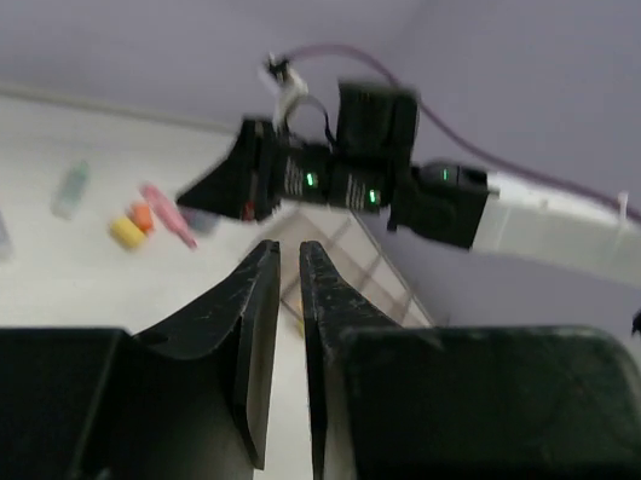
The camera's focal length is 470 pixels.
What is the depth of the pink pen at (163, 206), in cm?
69.0
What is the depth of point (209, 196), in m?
0.446
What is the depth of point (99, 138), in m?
0.692
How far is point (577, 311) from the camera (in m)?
0.761
